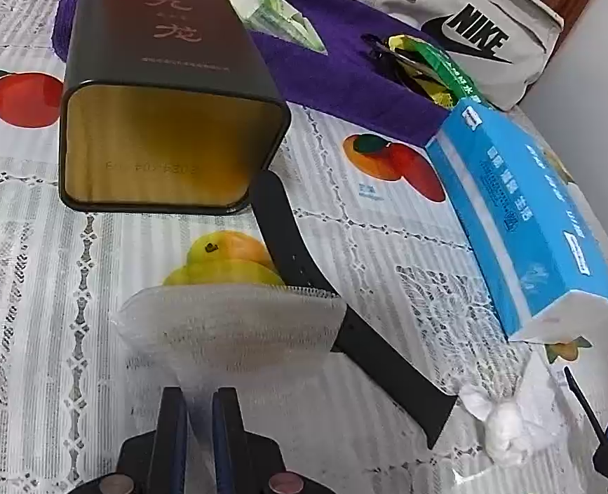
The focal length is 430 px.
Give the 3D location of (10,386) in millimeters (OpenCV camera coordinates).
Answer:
(-88, 42, 103)

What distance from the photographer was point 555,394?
0.740 ft

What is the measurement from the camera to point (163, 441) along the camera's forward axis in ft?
0.281

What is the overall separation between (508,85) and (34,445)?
628 millimetres

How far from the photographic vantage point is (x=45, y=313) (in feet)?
0.405

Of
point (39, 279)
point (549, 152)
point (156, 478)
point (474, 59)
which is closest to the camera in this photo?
point (156, 478)

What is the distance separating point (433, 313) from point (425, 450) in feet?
0.239

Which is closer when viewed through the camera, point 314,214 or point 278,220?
point 278,220

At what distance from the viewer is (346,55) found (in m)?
0.369

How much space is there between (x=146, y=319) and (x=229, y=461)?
6.3 cm

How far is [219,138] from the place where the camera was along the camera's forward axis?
0.152 metres

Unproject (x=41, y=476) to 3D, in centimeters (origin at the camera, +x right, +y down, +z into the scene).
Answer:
(-7.2, 6.6, 9.3)

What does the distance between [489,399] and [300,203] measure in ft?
0.454

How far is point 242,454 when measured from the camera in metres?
0.085

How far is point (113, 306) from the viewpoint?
0.138 m

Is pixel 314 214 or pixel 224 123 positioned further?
pixel 314 214

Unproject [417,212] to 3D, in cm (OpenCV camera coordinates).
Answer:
(7.2, -2.2, 26.4)

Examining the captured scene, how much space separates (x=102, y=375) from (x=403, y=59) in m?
0.341

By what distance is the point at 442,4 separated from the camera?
0.425 meters

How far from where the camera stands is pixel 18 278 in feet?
0.414

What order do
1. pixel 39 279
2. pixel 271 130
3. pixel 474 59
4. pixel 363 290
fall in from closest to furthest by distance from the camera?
pixel 39 279 → pixel 271 130 → pixel 363 290 → pixel 474 59

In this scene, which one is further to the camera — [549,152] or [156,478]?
[549,152]

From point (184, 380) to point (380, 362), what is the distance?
84 mm
